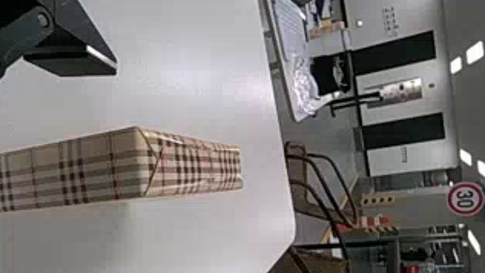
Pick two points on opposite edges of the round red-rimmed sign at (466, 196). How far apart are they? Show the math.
Physical size: about 47.1 cm
Endpoints: (466, 181), (466, 215)
Size in the image = 215 - 181 = 34 px
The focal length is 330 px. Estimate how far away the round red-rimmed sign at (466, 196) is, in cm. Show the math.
Distance from the camera = focal length * physical size / size in the image = 330 * 47.1 / 34 = 457.1 cm
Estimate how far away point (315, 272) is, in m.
1.577
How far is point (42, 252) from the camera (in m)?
0.246
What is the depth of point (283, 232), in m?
0.633
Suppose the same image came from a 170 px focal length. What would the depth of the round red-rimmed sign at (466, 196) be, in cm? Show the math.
Distance from the camera = focal length * physical size / size in the image = 170 * 47.1 / 34 = 235.5 cm
